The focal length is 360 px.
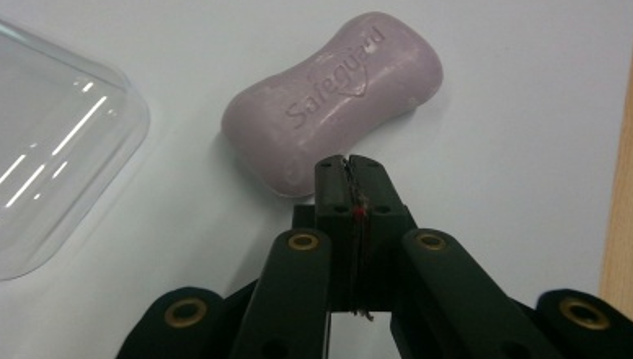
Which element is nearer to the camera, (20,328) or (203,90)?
(20,328)

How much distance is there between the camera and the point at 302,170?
0.126m

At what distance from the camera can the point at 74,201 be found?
14.7cm

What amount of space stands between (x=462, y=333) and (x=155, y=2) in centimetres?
21.6

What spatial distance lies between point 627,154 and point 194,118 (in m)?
0.199

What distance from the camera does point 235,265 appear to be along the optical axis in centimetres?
13.9

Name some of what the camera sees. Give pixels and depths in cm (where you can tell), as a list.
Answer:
- desk (506, 126): 16.5 cm
- clear lid (41, 142)
- soap (335, 101): 13.0 cm

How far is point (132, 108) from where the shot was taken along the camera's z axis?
0.165 metres

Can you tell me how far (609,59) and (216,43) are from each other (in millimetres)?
202

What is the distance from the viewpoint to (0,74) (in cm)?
17.1

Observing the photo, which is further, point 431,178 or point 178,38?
point 178,38

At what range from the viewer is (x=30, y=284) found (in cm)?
13.5

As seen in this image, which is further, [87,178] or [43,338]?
[87,178]

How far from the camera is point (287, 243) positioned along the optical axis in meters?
0.074

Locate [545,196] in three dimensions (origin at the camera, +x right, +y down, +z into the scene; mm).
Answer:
(98, 7, 151)

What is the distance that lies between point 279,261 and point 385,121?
0.319 feet

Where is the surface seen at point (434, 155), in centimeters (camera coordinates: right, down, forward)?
(5.3, -1.1, 15.8)

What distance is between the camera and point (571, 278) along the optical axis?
13.8 centimetres
